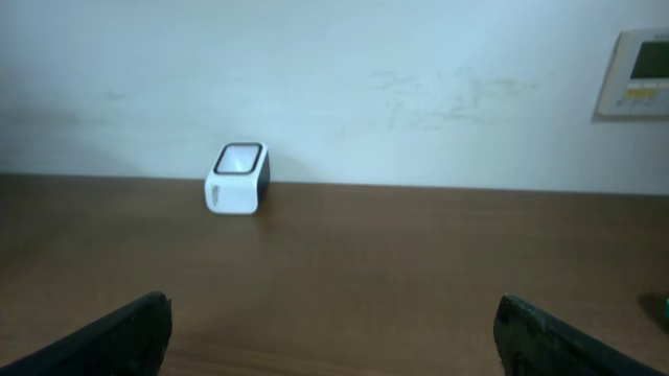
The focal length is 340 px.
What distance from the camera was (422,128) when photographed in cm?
60.3

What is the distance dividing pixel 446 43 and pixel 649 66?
0.290 meters

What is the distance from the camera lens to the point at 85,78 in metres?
0.663

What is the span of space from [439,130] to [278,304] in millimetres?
404

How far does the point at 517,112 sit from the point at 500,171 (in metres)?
0.109

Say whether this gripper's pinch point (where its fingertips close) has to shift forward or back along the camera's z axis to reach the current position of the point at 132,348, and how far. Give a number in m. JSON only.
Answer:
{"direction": "back", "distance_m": 0.017}

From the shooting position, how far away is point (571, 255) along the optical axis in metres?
0.443

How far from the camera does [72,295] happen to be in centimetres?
41.1

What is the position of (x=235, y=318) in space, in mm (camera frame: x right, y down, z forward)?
(-105, 144, 371)

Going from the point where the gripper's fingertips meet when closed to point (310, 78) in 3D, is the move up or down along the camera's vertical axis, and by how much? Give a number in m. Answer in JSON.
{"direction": "up", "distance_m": 0.225}

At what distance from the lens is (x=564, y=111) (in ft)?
1.804

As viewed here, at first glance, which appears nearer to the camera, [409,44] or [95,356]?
[95,356]

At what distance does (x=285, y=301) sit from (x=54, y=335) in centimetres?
24.5

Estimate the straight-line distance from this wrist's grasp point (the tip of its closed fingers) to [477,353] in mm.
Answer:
292

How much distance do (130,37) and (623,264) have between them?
84.8cm

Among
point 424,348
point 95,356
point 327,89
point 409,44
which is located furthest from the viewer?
point 327,89

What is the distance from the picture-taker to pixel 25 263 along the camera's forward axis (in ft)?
1.553

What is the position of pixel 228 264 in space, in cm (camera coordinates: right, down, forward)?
(-13.8, 10.5, 45.4)

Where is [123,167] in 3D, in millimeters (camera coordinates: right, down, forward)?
(-455, -42, 739)

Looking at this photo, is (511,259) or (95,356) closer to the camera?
(95,356)

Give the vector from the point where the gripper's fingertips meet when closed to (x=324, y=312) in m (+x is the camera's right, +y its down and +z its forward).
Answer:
(-0.007, 0.104, 0.279)

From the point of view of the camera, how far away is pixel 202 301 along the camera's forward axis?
39.6 centimetres

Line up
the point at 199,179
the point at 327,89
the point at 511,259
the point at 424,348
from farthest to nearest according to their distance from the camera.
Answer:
the point at 199,179 > the point at 327,89 > the point at 511,259 > the point at 424,348

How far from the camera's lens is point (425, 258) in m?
0.450

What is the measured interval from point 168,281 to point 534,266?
0.464 m

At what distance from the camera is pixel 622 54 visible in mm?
494
